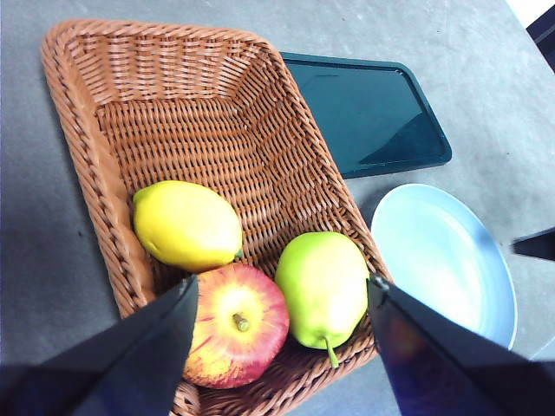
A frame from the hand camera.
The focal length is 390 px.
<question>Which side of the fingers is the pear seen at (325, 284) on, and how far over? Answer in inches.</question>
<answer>1.0 in to the right, more or less.</answer>
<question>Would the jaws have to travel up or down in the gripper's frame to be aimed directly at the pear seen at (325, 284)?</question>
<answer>To aim directly at the pear seen at (325, 284), the end effector must shift, in its own frame, down.</answer>
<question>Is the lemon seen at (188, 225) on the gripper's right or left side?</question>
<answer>The lemon seen at (188, 225)? left.</answer>
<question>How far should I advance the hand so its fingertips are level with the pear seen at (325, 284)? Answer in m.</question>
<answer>0.118 m ahead.</answer>
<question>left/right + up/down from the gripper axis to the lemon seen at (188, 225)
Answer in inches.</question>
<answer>Move the gripper 2.4 in to the left and 1.1 in down.</answer>
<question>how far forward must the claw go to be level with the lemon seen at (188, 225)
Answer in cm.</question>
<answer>Still 12.8 cm.</answer>
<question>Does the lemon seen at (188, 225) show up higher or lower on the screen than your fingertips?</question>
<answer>In the image, the lemon seen at (188, 225) appears higher than the fingertips.</answer>
